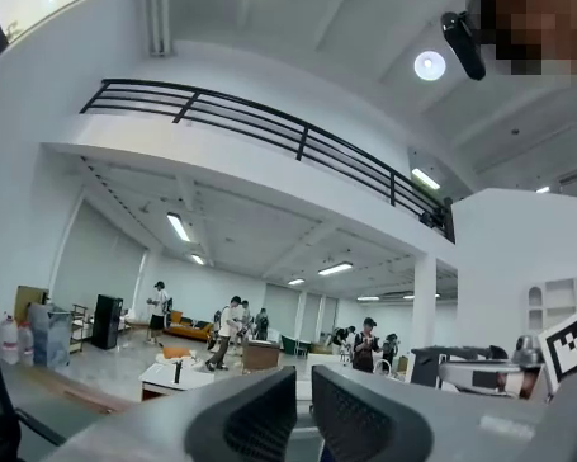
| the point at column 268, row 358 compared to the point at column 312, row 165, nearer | The point at column 312, row 165 |
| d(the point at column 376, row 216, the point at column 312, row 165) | 1.01 m |
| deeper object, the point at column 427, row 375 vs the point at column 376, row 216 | The point at column 376, row 216 |
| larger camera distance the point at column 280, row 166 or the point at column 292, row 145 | The point at column 292, row 145 |
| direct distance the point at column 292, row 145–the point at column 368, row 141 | 1.47 m |
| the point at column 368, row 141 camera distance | 3.02 m |
